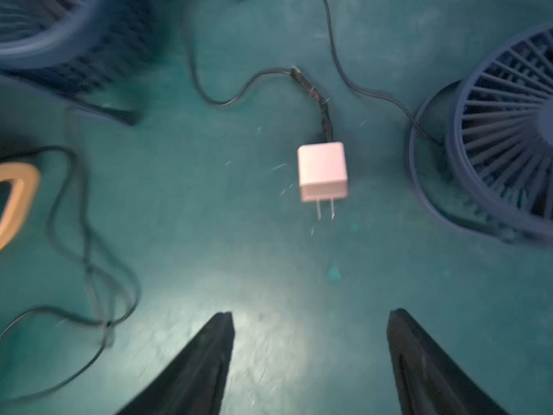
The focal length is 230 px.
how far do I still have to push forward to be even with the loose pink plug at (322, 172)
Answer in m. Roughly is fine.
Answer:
Ignoring sideways offset, the loose pink plug at (322, 172) is ahead of the fingertips along the gripper's pointing direction by 0.13 m.
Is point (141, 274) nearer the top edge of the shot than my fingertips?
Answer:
Yes.
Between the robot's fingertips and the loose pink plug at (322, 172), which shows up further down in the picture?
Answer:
The robot's fingertips are further down in the picture.
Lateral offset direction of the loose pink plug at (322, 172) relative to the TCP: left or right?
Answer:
Measured against the claw, the loose pink plug at (322, 172) lies right.
